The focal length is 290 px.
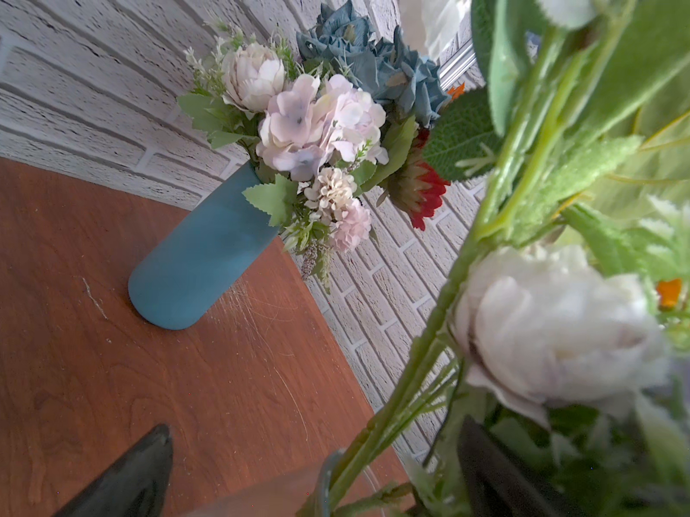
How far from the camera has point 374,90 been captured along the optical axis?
0.27m

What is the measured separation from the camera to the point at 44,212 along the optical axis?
0.30 metres

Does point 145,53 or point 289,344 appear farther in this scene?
point 289,344

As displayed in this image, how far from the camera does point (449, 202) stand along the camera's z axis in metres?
0.68

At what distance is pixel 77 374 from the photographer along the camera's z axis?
0.24 m

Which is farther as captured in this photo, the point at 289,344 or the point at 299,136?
the point at 289,344

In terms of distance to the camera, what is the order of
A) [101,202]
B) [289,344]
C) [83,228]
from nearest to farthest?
1. [83,228]
2. [101,202]
3. [289,344]

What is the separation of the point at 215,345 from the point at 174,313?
0.09 metres

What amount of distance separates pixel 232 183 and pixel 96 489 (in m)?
0.27

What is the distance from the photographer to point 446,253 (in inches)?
26.56

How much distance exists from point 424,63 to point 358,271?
529 mm

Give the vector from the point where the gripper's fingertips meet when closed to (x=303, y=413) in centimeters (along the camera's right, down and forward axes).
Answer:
(-6.0, 18.3, 37.1)

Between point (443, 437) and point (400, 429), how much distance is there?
6.5cm

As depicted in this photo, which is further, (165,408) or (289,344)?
(289,344)

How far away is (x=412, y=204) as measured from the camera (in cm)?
31.0

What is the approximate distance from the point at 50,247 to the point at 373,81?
14.70 inches

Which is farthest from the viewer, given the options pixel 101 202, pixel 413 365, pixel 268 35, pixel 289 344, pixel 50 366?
pixel 289 344

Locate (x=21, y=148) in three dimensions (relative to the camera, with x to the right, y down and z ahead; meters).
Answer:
(-0.406, -0.130, 0.329)

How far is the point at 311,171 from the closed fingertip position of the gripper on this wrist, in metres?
0.18

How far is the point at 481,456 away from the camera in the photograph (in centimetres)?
8.3

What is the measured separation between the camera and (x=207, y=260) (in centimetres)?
30.4

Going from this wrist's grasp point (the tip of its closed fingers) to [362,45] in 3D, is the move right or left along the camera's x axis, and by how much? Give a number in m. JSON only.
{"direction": "right", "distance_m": 0.026}

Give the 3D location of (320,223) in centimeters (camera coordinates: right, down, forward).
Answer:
(-2.1, -2.5, 23.4)

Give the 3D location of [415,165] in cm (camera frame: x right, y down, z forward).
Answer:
(6.7, -8.4, 29.4)

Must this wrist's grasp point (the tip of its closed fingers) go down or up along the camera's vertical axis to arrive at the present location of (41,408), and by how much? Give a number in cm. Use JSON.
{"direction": "down", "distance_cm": 6.1}

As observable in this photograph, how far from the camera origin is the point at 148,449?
0.07 m

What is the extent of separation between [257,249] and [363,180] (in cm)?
13.7
